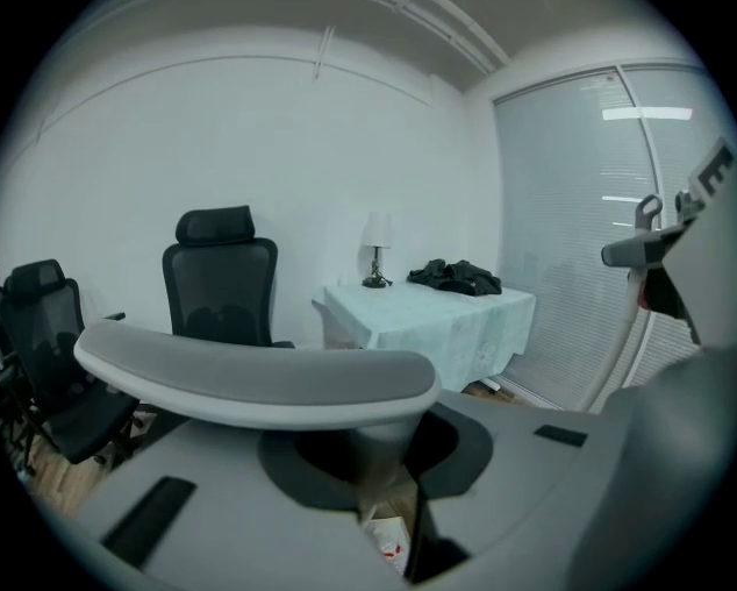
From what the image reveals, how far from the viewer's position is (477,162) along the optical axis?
3.710 feet

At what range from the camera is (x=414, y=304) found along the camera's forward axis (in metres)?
0.632

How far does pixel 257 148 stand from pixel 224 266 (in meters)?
0.587

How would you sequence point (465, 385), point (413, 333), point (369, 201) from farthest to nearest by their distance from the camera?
point (369, 201) → point (465, 385) → point (413, 333)

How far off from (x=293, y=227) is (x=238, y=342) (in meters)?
0.574

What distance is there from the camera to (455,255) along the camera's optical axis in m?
1.281

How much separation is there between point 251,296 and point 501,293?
128.5 cm

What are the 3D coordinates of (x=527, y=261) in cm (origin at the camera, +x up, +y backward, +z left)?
(23.7, -96.3, -110.3)

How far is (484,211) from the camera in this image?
3.891ft

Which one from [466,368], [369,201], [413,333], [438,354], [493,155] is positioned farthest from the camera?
[493,155]

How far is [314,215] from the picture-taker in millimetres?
808

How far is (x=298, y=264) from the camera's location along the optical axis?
2.727ft

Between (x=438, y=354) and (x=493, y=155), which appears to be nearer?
(x=438, y=354)

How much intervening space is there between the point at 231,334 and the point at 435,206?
54.23 inches

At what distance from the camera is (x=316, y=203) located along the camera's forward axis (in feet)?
2.613

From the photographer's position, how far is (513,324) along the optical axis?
0.795 metres

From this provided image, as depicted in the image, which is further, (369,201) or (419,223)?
(419,223)

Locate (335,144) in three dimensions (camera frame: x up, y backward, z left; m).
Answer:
(0.797, -0.751, 0.176)

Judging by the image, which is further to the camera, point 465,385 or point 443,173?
point 443,173

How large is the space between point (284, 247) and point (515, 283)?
1504mm

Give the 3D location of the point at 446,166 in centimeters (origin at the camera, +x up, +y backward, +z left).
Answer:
(96.4, -107.5, -58.7)

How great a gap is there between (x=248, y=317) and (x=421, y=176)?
1.272 m

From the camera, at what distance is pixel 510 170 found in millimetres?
922
